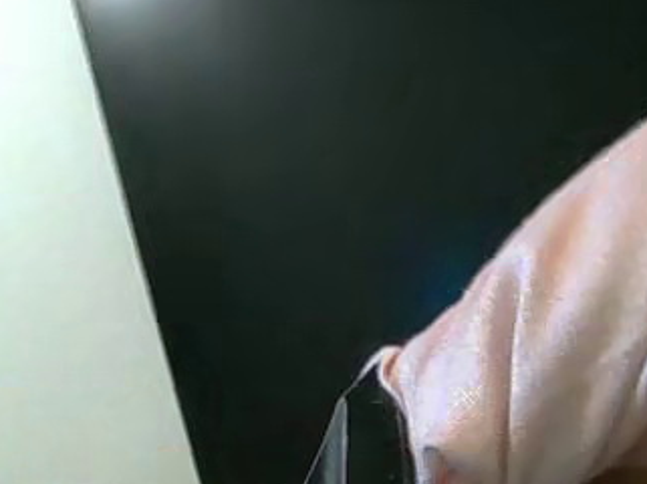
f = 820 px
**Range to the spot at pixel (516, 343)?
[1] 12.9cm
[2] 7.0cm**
2

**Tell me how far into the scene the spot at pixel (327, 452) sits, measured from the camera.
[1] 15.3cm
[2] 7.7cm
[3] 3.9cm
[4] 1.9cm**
2

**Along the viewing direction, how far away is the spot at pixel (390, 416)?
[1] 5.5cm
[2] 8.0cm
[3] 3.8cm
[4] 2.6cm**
2

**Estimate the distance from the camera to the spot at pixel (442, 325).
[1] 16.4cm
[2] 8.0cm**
2

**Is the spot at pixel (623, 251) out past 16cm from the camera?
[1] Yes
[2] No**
2

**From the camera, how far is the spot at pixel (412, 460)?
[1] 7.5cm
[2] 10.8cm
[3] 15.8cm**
1

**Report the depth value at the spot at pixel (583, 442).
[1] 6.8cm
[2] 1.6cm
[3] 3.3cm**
1

